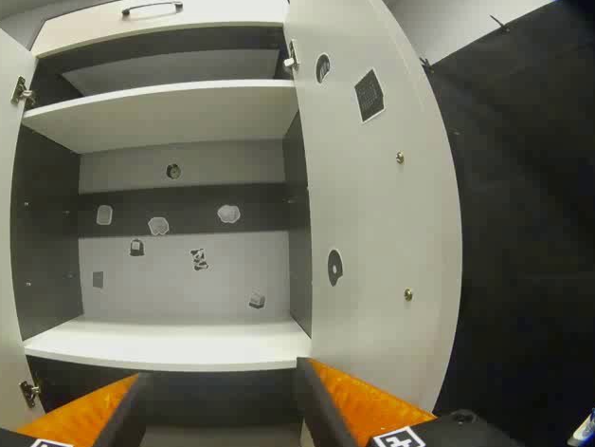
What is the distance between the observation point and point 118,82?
0.529 m

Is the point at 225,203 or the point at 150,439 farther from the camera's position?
the point at 225,203

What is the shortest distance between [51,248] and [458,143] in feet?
4.261

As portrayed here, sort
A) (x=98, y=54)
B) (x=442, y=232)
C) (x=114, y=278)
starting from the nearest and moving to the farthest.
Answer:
(x=442, y=232) < (x=98, y=54) < (x=114, y=278)

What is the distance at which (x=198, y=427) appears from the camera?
466mm

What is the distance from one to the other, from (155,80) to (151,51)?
0.126 m

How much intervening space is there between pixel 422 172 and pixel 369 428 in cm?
16.2

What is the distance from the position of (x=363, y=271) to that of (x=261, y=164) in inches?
21.38

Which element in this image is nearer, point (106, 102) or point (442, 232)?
point (442, 232)

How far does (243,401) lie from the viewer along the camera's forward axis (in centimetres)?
57.6

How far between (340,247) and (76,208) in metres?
0.630

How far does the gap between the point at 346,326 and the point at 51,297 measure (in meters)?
0.558

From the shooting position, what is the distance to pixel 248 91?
42.3cm

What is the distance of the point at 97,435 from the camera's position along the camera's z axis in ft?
0.204

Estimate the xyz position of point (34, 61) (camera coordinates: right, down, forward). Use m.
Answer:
(-0.433, -0.356, 0.310)

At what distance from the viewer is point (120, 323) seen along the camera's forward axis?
56.7 cm

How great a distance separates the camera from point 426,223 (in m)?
0.183

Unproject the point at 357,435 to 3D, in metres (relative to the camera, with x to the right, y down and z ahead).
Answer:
(0.027, 0.080, 0.079)

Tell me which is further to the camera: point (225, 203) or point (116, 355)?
point (225, 203)

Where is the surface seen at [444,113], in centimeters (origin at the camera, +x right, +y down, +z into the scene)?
(61.2, -48.3, 102.9)

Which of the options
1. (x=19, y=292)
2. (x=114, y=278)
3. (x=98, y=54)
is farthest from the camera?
(x=114, y=278)

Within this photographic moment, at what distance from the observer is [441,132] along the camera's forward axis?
17.2 centimetres

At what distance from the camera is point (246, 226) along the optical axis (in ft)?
2.427
